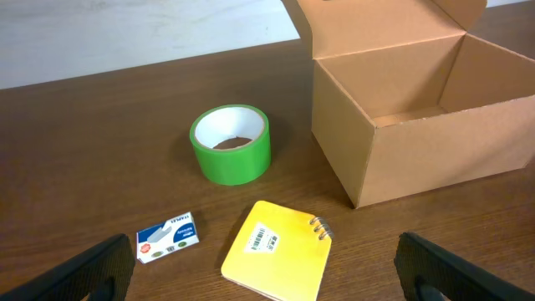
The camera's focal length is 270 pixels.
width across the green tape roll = 80 millimetres
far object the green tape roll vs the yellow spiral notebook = the green tape roll
